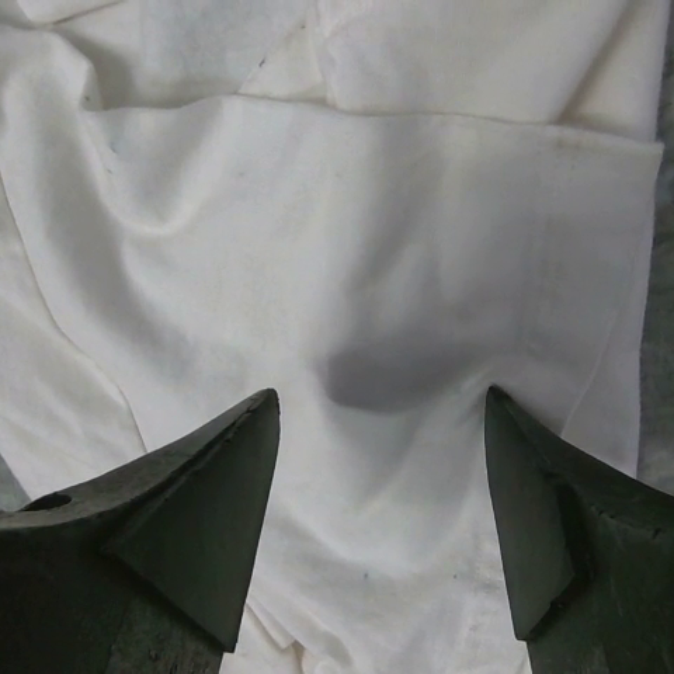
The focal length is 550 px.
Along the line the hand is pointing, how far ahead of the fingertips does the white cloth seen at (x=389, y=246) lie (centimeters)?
2.3
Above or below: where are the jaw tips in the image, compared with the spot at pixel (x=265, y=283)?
below
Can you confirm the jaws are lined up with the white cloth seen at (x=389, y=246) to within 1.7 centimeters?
no
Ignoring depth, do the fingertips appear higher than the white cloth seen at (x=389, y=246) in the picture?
no
